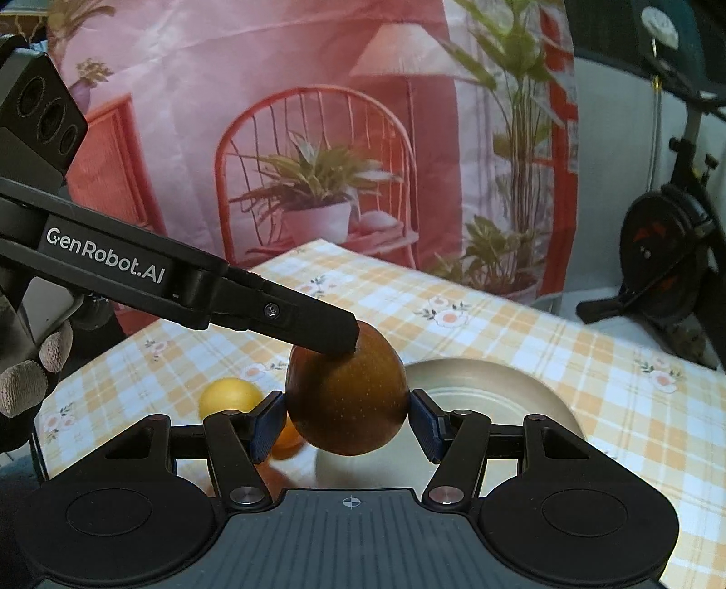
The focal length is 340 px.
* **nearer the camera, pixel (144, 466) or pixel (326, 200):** pixel (144, 466)
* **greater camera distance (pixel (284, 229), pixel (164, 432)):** pixel (284, 229)
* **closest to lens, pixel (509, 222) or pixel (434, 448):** pixel (434, 448)
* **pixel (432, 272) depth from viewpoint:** 80.3 centimeters
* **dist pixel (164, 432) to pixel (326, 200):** 64.4 centimeters
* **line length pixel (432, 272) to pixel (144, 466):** 79.7 centimeters
